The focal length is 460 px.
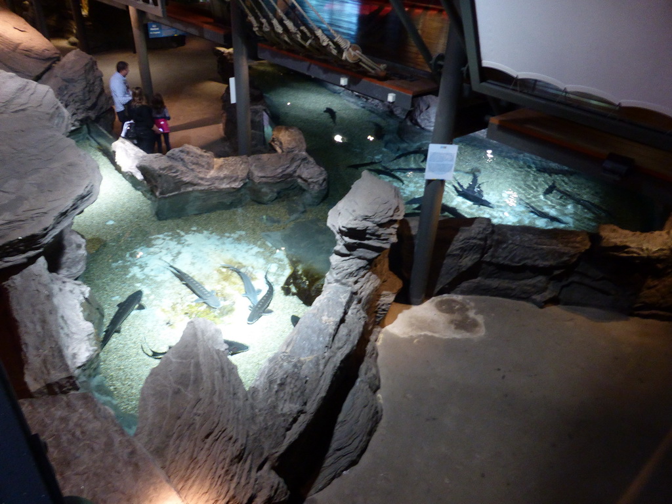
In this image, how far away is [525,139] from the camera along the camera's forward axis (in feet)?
11.6

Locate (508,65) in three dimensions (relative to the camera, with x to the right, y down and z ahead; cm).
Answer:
(116, -125, 308)

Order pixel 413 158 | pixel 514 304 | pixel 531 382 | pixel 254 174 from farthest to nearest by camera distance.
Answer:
pixel 413 158 → pixel 254 174 → pixel 514 304 → pixel 531 382

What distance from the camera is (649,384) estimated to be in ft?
13.5

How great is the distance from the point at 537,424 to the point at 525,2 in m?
3.12

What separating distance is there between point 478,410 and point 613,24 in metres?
2.93

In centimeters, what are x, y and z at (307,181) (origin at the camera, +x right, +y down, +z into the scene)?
(-43, -107, 698)

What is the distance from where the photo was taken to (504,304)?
16.3 ft

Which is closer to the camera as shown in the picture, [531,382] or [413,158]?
[531,382]

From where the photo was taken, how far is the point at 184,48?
46.0ft

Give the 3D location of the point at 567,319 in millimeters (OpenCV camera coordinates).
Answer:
(2426, 705, 4809)

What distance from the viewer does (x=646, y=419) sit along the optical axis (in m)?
3.81

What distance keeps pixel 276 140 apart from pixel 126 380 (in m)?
4.71

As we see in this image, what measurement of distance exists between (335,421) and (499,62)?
2.90 meters

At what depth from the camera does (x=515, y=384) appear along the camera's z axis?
4082 millimetres

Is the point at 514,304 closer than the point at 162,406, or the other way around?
the point at 162,406

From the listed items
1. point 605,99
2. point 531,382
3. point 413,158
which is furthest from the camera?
point 413,158

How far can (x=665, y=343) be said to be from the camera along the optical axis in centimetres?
454

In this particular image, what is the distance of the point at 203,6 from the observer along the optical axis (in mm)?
8234

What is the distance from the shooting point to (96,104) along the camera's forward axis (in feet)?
27.2

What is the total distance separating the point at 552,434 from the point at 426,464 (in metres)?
1.08

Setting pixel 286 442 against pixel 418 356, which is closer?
pixel 286 442

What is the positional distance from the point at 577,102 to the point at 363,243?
208 centimetres
